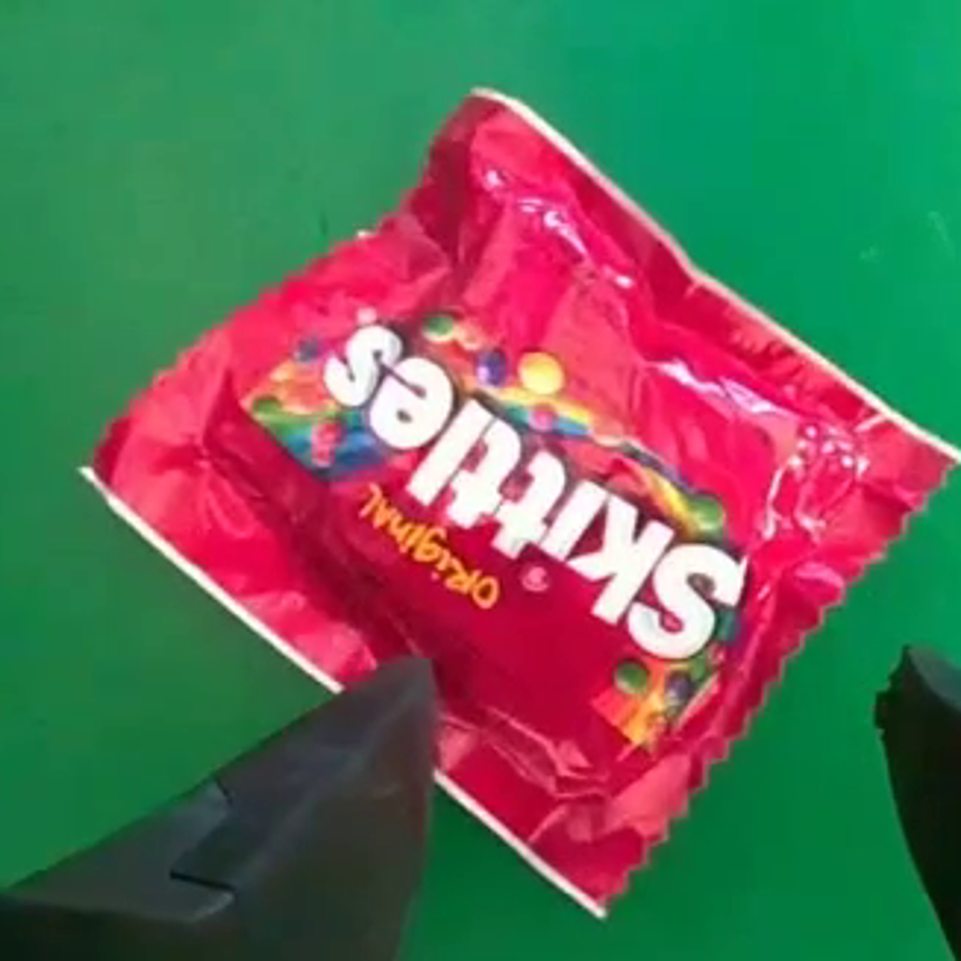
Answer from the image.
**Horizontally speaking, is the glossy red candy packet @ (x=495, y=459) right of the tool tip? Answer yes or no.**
no

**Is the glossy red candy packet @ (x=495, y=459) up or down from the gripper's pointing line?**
up

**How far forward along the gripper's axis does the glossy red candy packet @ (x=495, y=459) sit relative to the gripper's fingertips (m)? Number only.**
0.014

